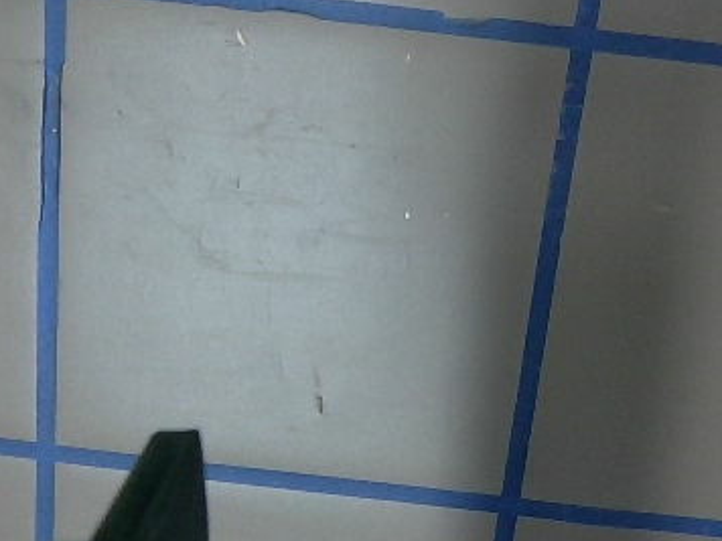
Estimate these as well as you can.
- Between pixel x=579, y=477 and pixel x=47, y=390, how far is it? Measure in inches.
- 10.7 inches
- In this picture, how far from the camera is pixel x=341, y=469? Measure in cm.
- 49.0 centimetres
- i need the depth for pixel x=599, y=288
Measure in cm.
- 44.9 centimetres
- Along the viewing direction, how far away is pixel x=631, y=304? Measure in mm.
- 450 millimetres
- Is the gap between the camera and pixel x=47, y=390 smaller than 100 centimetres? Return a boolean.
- true
